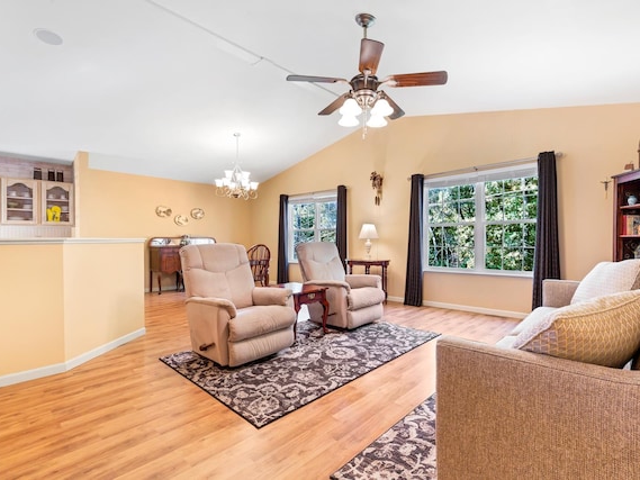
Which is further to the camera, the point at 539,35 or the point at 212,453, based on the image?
the point at 539,35

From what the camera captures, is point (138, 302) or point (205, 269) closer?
point (205, 269)

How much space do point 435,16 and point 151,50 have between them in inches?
107

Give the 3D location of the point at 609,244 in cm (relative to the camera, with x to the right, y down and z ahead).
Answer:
(333, 5, 365)

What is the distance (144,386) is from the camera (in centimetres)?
247

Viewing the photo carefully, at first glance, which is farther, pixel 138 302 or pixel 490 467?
pixel 138 302

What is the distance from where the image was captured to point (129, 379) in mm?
2595

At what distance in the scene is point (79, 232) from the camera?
5.63 meters

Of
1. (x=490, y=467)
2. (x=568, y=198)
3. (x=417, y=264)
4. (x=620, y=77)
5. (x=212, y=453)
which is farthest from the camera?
(x=417, y=264)

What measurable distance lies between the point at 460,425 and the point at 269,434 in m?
1.17

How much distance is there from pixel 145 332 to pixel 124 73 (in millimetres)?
2847

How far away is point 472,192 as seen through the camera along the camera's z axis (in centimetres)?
480

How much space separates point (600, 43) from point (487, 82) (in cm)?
110

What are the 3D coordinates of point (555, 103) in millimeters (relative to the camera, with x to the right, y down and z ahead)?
(2809, -1624, 3809)

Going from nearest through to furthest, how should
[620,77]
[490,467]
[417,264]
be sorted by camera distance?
[490,467] → [620,77] → [417,264]

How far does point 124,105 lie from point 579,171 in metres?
5.65

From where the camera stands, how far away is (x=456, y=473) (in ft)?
3.60

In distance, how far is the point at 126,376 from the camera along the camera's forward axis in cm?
266

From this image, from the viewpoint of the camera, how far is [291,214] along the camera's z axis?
745 cm

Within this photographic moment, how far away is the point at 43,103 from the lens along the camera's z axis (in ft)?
13.2

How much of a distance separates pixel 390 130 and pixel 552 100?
2330mm

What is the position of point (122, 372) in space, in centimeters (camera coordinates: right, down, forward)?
(-159, 107, 273)

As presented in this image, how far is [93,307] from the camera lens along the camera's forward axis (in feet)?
10.2
